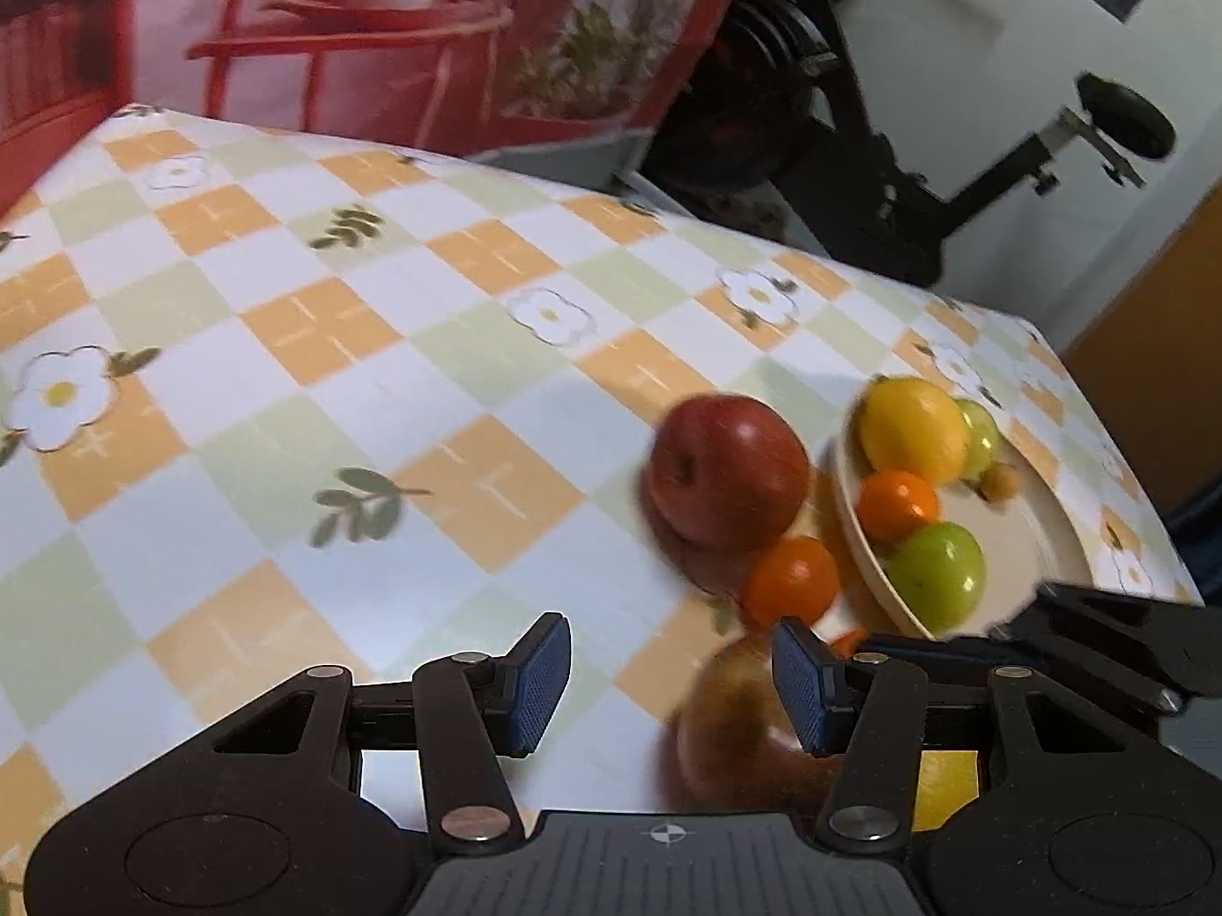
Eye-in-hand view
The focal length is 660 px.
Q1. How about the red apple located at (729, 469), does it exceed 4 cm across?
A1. yep

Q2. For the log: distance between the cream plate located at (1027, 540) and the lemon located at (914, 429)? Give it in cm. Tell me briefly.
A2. Around 13.8 cm.

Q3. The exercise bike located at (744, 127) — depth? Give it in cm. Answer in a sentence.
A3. I'd estimate 123.5 cm.

